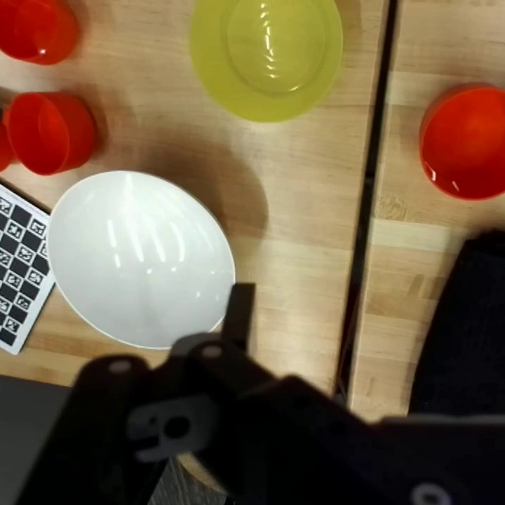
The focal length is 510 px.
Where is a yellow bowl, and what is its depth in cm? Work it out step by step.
Pixel: (265, 43)
Edges: (192, 61), (340, 61)
Size in pixels = 340 − 192 = 148 px
True size ≈ 11.8 cm
Distance from the camera = focal length × true size / size in pixels = 510 × 11.8 / 148 = 40.7 cm
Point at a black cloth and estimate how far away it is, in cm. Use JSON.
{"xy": [480, 376], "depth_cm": 49.5}
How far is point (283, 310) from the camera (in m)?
0.539
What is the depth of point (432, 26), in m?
0.411
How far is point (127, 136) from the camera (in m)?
0.487
